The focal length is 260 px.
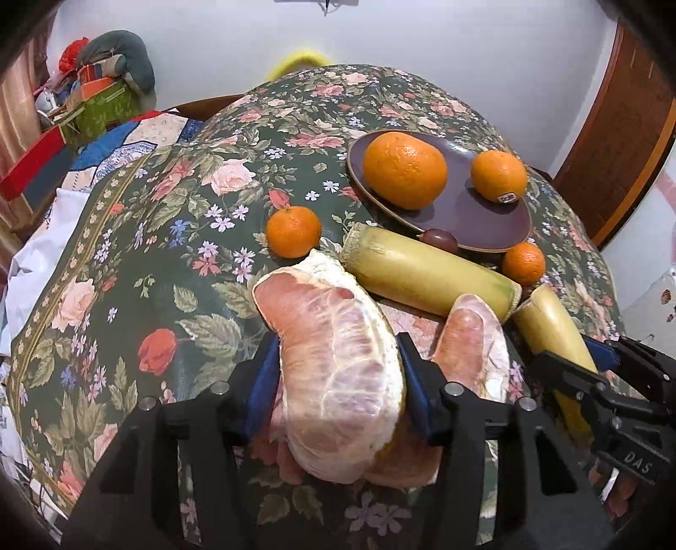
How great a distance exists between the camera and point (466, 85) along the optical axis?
113.7 cm

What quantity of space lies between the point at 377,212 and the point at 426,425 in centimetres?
16.2

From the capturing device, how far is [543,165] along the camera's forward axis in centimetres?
161.8

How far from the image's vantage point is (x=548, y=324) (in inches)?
4.55

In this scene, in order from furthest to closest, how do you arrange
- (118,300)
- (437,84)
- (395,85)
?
(437,84)
(395,85)
(118,300)

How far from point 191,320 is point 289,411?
0.067 metres

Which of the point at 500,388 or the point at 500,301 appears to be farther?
the point at 500,301

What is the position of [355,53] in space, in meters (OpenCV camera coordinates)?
(0.088, -1.152, 1.002)

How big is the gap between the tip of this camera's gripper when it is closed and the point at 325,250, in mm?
63

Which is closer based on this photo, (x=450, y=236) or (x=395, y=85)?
(x=450, y=236)

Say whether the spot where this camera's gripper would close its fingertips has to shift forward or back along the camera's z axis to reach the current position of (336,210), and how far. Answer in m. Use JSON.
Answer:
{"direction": "forward", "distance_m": 0.060}

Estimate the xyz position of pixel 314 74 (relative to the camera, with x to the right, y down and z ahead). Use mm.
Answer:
(-55, -454, 467)

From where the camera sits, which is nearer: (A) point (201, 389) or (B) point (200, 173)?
(A) point (201, 389)

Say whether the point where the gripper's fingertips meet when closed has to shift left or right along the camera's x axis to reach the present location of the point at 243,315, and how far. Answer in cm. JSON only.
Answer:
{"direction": "left", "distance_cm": 4.7}

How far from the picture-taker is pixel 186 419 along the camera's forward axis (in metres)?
0.060

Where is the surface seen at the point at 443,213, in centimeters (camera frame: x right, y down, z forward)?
(9.3, -5.2, 21.2)

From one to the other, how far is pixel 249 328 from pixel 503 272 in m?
0.175

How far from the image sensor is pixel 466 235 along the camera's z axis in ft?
0.646

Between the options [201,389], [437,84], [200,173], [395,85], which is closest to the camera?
[201,389]

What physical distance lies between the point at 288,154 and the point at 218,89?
1.369 m

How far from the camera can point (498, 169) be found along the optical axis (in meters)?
0.202

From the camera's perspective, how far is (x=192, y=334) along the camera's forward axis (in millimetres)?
110

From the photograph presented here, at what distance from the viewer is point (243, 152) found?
216mm

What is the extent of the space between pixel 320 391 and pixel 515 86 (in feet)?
6.562

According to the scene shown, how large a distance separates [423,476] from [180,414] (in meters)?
0.091

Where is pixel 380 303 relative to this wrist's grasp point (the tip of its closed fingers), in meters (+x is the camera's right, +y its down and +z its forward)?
(0.024, -0.017, 0.018)

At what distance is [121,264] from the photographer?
5.96 inches
